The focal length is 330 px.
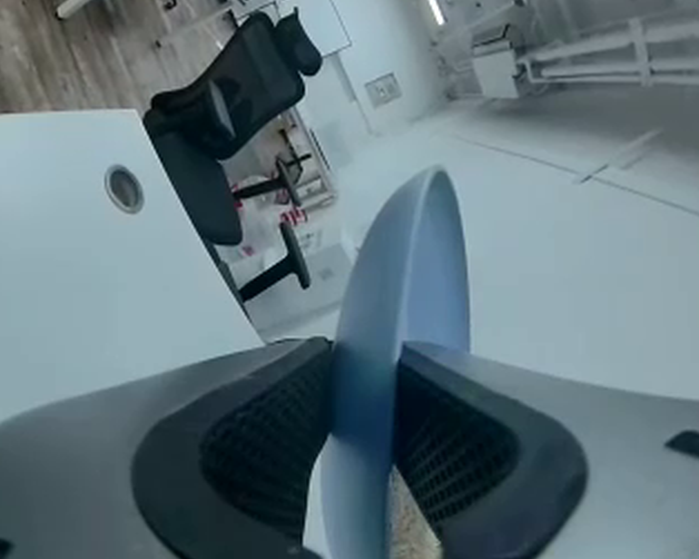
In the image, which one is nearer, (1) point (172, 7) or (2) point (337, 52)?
(1) point (172, 7)

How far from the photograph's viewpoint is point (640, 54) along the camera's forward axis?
1.189 meters

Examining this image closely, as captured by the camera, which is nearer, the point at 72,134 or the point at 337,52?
the point at 72,134

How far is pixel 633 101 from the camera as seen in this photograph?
76.50 inches

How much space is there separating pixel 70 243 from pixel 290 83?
1398 millimetres

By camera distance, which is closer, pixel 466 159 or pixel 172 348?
pixel 172 348

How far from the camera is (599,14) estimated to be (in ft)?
6.289

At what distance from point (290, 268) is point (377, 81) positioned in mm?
4605

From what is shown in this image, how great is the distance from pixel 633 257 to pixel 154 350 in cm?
135.8

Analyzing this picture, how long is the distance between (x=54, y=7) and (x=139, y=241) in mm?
1809

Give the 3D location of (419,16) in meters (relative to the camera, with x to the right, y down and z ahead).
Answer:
(1.134, -4.009, 4.104)

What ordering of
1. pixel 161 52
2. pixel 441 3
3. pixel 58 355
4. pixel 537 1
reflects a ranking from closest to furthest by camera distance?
pixel 58 355, pixel 161 52, pixel 537 1, pixel 441 3

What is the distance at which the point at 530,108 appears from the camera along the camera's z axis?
301.1 centimetres

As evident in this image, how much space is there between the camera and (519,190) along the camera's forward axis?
175.6 centimetres

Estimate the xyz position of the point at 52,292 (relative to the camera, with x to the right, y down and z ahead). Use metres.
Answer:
(-0.255, 0.028, 0.244)

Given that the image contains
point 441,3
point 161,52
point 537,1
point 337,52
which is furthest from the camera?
point 337,52

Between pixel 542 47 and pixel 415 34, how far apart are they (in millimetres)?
2768

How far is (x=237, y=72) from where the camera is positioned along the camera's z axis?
1137 millimetres

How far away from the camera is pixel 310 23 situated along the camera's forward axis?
414.2 centimetres

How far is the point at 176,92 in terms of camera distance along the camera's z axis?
1026 mm

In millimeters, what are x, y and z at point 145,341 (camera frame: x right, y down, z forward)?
(-216, 76, 343)

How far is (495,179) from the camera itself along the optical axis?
79.27 inches

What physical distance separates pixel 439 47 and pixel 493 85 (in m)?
1.745
